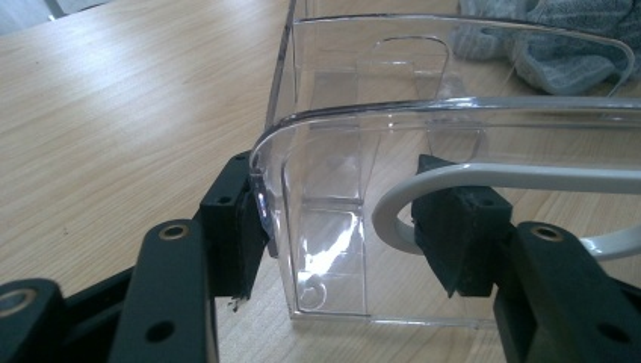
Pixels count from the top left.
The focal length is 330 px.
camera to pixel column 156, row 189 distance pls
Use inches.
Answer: 9.0
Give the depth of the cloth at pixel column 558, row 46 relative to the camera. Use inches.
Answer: 12.7
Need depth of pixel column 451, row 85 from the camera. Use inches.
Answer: 12.2
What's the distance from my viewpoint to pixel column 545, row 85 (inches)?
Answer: 12.1
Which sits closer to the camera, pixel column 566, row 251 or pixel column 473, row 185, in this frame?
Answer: pixel column 566, row 251
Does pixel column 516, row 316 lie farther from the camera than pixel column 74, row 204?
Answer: Nope
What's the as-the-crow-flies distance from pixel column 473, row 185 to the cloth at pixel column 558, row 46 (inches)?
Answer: 13.1
